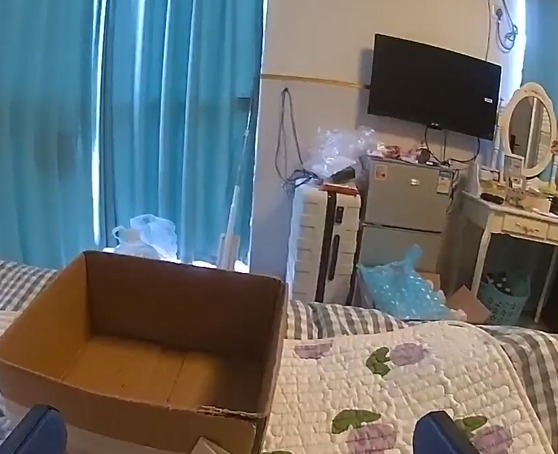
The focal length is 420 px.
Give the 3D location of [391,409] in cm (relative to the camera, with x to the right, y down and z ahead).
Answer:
(11.7, 17.9, 37.9)

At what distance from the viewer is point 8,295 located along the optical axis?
512mm

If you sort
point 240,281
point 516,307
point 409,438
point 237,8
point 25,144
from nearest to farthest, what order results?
point 409,438, point 240,281, point 25,144, point 516,307, point 237,8

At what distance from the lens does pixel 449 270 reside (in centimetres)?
202.2

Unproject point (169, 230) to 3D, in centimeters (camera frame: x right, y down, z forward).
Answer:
(-57.8, 0.9, 214.9)

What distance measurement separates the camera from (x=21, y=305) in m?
0.500

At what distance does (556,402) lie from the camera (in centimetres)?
31.5

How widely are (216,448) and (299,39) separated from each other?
212.7 cm

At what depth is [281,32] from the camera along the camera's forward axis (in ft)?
6.682

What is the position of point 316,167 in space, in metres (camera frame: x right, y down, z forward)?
(0.179, -0.279, 1.948)

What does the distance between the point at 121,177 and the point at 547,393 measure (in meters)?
2.292

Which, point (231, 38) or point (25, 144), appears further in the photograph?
point (231, 38)

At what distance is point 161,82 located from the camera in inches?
84.34

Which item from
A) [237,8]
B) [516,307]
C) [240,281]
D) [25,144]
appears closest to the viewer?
[240,281]

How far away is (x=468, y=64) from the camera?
6.412ft

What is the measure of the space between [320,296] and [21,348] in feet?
5.574

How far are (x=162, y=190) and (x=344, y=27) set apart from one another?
1.340 metres

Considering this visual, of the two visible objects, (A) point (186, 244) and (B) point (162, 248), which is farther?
(A) point (186, 244)

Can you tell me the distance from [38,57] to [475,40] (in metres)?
2.182

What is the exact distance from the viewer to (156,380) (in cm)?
39.7

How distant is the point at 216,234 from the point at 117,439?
6.913 ft

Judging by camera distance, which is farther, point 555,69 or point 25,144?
point 555,69

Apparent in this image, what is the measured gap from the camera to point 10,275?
0.564 m
